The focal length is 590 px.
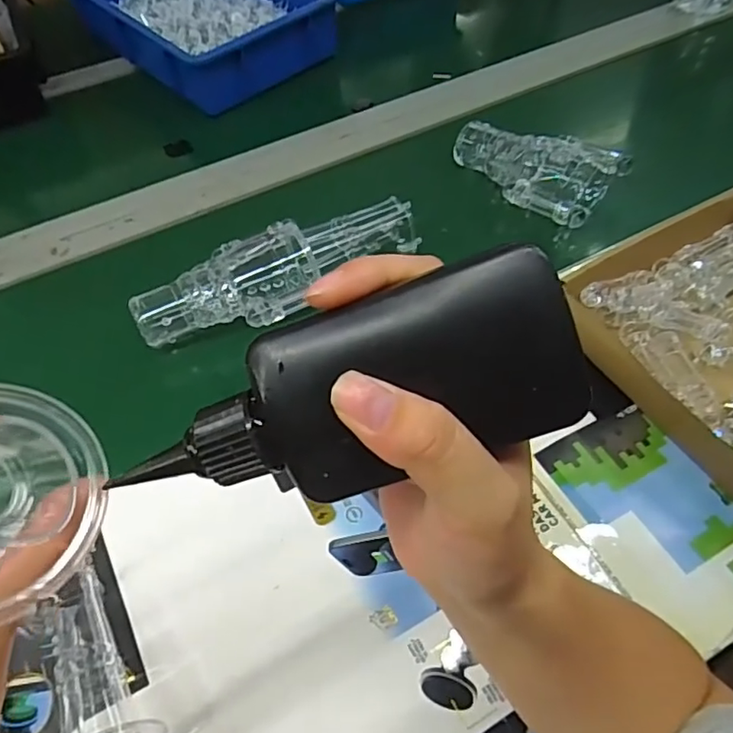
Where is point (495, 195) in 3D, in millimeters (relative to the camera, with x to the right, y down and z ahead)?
(159, -212, 727)

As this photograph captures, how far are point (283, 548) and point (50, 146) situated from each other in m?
0.79

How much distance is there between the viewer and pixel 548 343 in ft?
0.52

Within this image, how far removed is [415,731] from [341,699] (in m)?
0.05

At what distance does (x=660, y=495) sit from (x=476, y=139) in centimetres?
45.5

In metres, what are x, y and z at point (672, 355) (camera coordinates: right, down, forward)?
(0.275, -0.010, 0.528)

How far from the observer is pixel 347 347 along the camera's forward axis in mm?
166

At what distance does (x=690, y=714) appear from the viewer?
299 mm

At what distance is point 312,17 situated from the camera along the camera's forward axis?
2.735ft

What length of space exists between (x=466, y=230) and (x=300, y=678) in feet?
1.61

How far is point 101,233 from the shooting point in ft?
2.27

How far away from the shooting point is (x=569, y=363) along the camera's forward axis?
15.9 centimetres

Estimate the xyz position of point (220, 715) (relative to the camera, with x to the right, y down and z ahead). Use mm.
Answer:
(-98, 233, 392)

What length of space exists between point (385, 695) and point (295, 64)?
0.83 meters

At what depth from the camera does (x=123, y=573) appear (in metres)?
0.45

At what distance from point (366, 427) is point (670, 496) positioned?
0.41 metres

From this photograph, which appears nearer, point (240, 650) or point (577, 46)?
point (240, 650)

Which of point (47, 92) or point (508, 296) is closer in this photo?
point (508, 296)

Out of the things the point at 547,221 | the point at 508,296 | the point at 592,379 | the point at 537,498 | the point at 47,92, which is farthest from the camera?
the point at 47,92

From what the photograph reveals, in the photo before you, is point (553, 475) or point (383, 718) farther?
point (553, 475)

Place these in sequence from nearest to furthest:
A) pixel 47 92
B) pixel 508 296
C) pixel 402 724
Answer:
pixel 508 296 < pixel 402 724 < pixel 47 92

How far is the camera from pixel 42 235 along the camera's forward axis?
0.68 metres

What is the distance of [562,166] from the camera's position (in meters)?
0.65
